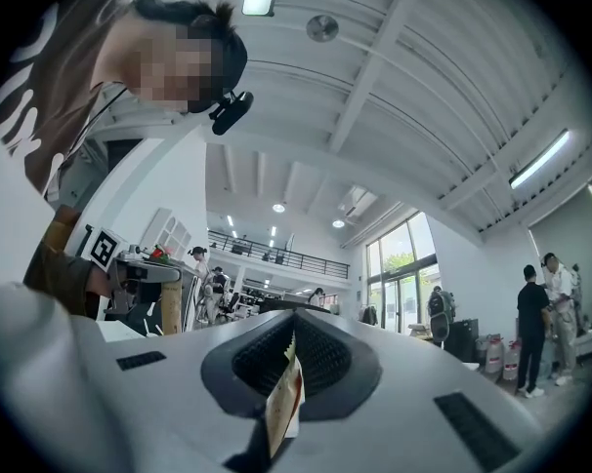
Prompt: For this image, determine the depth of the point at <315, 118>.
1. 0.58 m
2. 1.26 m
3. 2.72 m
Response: 2. 1.26 m

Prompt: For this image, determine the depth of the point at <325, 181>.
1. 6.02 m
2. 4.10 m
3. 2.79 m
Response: 1. 6.02 m

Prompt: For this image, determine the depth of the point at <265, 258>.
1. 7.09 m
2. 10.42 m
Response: 1. 7.09 m

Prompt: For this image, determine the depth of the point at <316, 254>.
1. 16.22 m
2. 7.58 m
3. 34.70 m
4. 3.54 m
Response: 2. 7.58 m

